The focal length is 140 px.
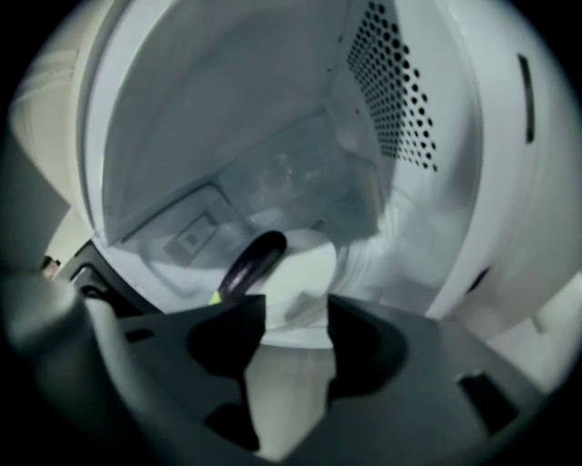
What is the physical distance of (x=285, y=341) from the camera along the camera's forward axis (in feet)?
0.370

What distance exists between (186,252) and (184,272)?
36 millimetres

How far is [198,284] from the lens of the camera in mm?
195

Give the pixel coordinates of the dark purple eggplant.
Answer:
[253,263]

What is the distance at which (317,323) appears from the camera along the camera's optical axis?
9.6 cm

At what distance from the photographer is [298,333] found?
102 millimetres

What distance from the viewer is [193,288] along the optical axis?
18.4 cm

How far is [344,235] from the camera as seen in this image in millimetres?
157

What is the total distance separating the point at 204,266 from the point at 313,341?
0.720ft

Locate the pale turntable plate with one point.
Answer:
(307,269)

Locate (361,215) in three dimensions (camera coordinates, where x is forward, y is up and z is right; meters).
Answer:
(0.166, 0.019, 0.088)

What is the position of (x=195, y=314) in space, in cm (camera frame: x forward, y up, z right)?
(4.7, -3.7, -4.3)

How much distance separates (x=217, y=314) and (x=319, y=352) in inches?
4.75

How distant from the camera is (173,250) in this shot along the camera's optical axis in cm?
18.2

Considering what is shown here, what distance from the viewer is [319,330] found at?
0.095 metres

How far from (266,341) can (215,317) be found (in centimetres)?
11.3
